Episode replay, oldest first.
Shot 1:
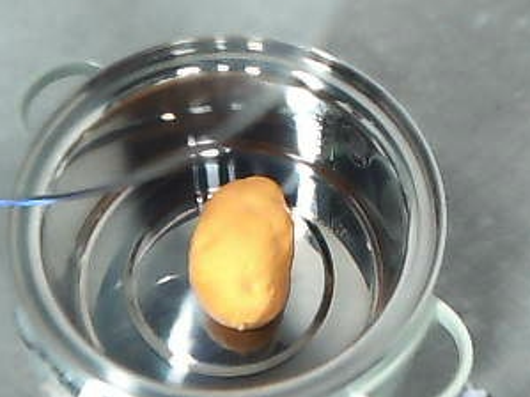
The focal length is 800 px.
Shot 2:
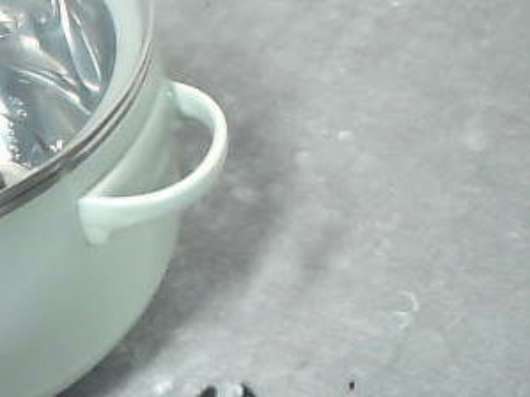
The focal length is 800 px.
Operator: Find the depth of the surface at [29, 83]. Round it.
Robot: Approx. 0.40 meters.
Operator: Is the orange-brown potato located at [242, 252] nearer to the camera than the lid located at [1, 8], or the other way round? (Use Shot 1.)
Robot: The orange-brown potato.
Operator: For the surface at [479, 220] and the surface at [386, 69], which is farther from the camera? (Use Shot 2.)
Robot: The surface at [386, 69].
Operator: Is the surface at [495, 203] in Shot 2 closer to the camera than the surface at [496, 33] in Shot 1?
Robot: Yes.
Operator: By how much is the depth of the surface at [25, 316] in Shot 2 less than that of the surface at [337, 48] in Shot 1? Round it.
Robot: 0.38 meters.
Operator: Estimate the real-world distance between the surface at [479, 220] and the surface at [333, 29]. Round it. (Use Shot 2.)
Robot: Approx. 0.18 meters.
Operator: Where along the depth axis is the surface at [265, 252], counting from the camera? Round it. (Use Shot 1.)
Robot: Approx. 0.45 meters.
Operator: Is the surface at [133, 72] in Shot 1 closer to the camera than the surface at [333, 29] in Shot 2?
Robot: Yes.
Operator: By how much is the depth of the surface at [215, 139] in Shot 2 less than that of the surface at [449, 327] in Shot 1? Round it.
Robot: 0.12 meters.
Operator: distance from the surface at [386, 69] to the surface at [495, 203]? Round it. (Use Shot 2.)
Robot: Approx. 0.12 meters.
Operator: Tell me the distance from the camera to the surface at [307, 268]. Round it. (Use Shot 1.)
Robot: Approx. 0.51 meters.
